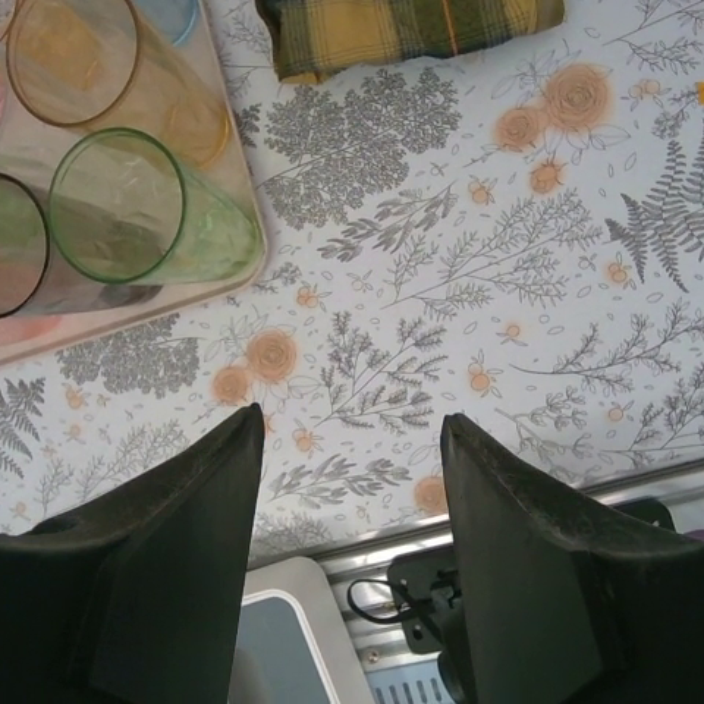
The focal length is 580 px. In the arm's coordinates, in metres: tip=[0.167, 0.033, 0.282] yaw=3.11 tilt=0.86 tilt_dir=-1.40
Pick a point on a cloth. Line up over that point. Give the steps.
Cloth: pixel (320, 37)
Where the gripper would land: (441, 366)
Offset right in the image ≈ -0.079 m
Offset up in the image ≈ 0.224 m
Image right, in the arm's axes = (cos(yaw), sin(yaw)) = (cos(3.11), sin(3.11)) = (-1.000, 0.032)
Image up, in the arm's axes = (-sin(yaw), cos(yaw)) = (-0.032, -1.000)
Move = offset right × image right + offset up × image up = -0.079 × (-1.000, 0.032) + 0.224 × (-0.032, -1.000) = (0.072, -0.227) m
New position = tip + move = (0.167, 0.033) + (0.072, -0.227) = (0.239, -0.194) m
Distance to move = √(0.072² + (-0.227)²) = 0.238 m
Lined up before the move (within 0.02 m)? 0.238 ≥ 0.02, so no
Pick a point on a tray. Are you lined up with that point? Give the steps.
Tray: pixel (229, 175)
Where the gripper would land: (441, 366)
Offset right in the image ≈ -0.161 m
Offset up in the image ≈ 0.144 m
Image right, in the arm's axes = (cos(yaw), sin(yaw)) = (cos(3.11), sin(3.11)) = (-1.000, 0.032)
Image up, in the arm's axes = (-sin(yaw), cos(yaw)) = (-0.032, -1.000)
Move = offset right × image right + offset up × image up = -0.161 × (-1.000, 0.032) + 0.144 × (-0.032, -1.000) = (0.156, -0.149) m
New position = tip + move = (0.167, 0.033) + (0.156, -0.149) = (0.323, -0.116) m
Distance to move = √(0.156² + (-0.149)²) = 0.216 m
Lined up (within 0.02 m)? 0.216 ≥ 0.02, so no
